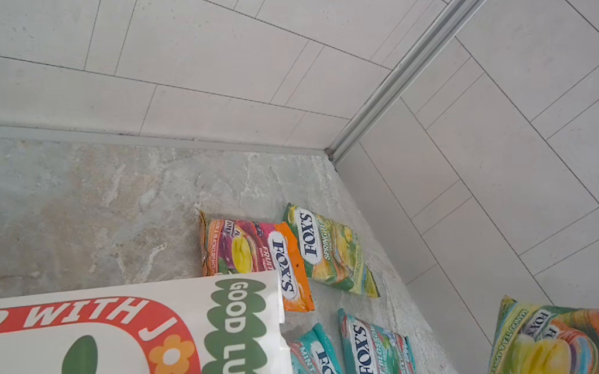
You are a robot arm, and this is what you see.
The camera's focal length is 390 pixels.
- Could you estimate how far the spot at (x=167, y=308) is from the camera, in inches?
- I'd say 7.0 in.
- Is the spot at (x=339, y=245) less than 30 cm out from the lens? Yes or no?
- no
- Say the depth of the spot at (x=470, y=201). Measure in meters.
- Roughly 0.752 m from the viewpoint.
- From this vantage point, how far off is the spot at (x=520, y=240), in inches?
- The spot at (x=520, y=240) sits about 27.3 in away.
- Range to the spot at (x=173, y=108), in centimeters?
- Close to 60.3 cm.
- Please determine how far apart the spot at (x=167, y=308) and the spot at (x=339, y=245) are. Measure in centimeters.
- It comes to 51.4 cm.
